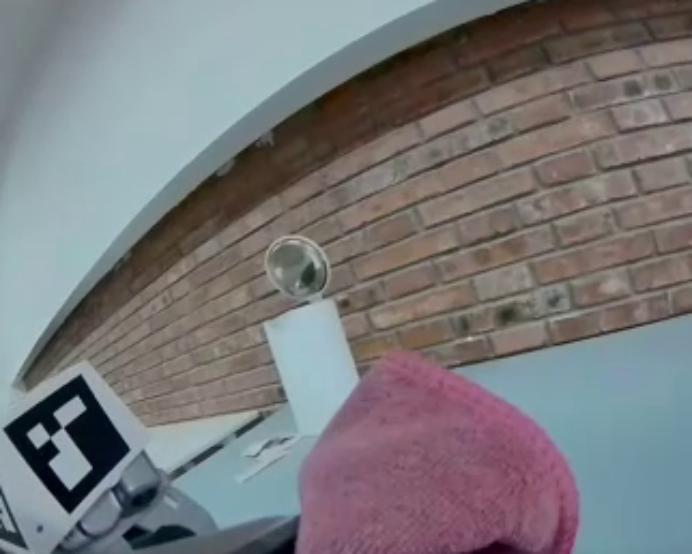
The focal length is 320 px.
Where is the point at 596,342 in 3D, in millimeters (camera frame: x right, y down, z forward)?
(456, 96, 498)

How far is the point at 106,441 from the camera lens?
13.3cm

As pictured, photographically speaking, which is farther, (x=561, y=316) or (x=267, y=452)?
(x=561, y=316)

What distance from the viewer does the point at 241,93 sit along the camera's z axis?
706 mm

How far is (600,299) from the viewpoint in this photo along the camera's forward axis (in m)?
0.523

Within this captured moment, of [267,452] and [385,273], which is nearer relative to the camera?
[267,452]

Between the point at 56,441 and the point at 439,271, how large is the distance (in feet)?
2.120

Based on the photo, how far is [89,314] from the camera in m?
1.376

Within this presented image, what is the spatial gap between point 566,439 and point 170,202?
1.075 meters

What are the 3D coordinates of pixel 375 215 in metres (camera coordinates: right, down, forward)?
(0.063, -0.134, 0.720)

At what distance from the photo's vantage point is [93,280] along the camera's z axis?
1.171 metres

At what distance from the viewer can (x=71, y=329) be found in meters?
1.514

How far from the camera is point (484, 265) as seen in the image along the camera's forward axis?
2.033ft

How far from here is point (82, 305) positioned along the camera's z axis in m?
1.404

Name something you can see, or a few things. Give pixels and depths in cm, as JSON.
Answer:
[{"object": "bunched pink cloth", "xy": [428, 460], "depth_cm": 7.4}]

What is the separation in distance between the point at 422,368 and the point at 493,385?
0.449 meters

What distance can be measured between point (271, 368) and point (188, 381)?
407 millimetres
